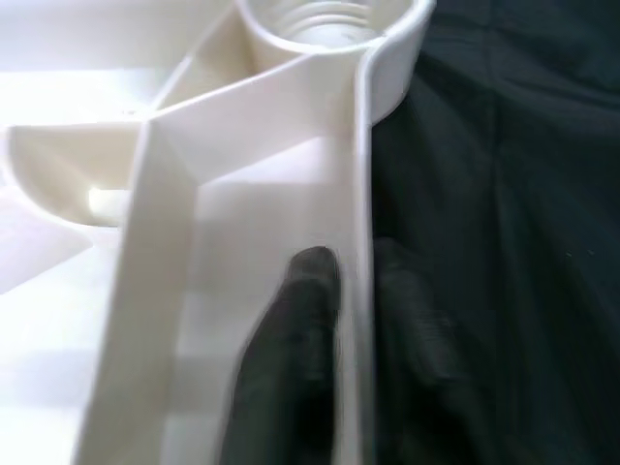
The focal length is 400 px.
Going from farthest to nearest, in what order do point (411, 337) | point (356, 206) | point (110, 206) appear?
point (110, 206) → point (356, 206) → point (411, 337)

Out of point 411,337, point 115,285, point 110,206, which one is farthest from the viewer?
point 110,206

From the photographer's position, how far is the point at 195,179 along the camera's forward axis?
14.2cm

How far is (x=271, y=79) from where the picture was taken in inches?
4.74

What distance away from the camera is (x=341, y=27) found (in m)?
0.16

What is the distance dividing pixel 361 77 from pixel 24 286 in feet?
0.45

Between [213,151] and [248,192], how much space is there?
0.72 inches

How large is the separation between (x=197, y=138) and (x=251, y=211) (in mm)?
30

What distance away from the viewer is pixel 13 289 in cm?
13.9

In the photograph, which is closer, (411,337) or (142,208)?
(411,337)

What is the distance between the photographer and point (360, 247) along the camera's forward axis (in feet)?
0.25

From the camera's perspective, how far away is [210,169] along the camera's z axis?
0.465ft

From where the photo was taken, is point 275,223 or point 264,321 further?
point 275,223

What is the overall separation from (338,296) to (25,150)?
0.12 metres

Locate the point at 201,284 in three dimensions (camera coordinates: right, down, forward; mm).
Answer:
(-38, 18, 133)

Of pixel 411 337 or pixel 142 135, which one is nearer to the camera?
pixel 411 337

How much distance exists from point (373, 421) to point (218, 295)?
77 millimetres

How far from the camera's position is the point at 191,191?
0.459ft

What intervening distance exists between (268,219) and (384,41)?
0.213 ft

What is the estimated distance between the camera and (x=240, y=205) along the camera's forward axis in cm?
13.9

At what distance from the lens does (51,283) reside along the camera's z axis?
147mm

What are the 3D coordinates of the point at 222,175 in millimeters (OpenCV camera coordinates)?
(-33, -21, 145)

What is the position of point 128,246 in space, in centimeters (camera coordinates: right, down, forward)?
(-5.4, 0.4, 11.6)
